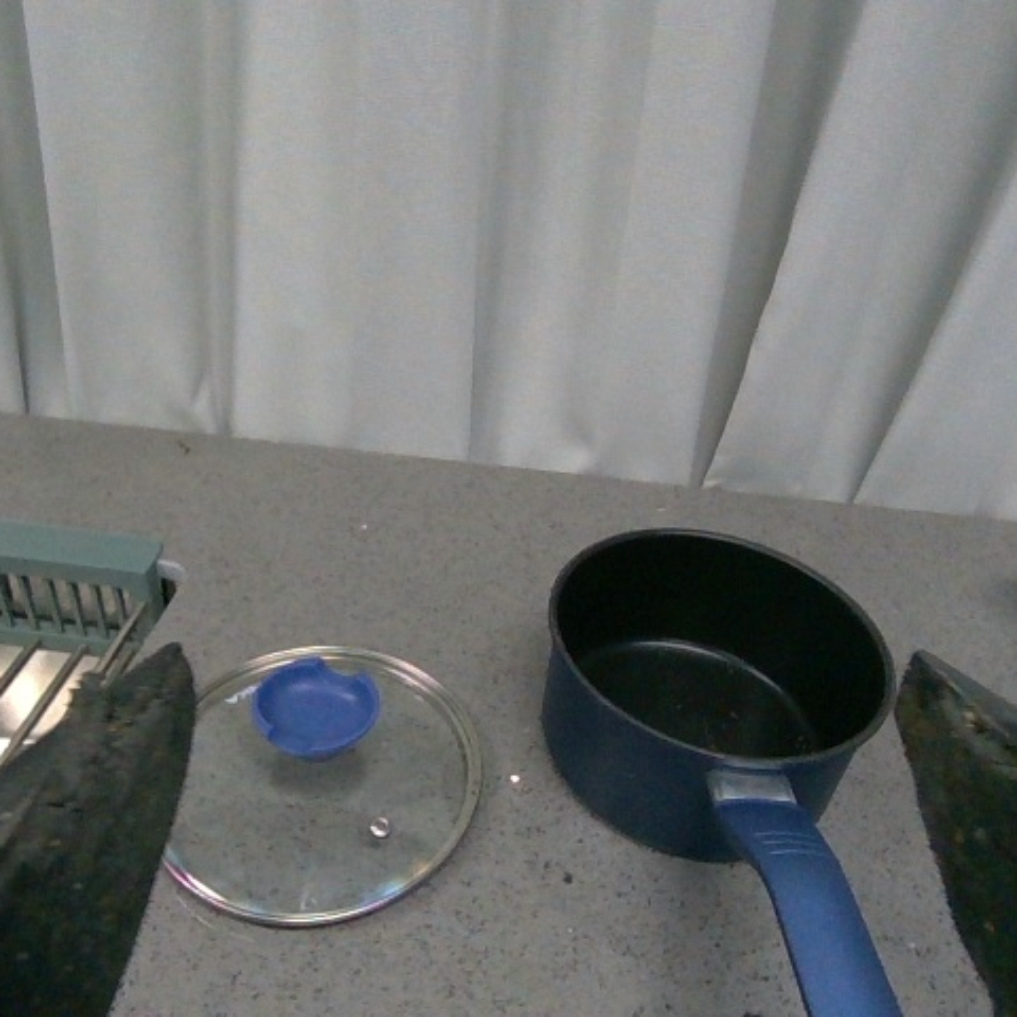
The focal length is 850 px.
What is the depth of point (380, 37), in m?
0.546
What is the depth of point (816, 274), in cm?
58.5
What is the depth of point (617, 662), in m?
0.513
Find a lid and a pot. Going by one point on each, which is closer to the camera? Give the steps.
Lid: at (331, 789), depth ≈ 42.8 cm
Pot: at (719, 679), depth ≈ 51.0 cm
Comparison: 42.8 < 51.0
Answer: lid
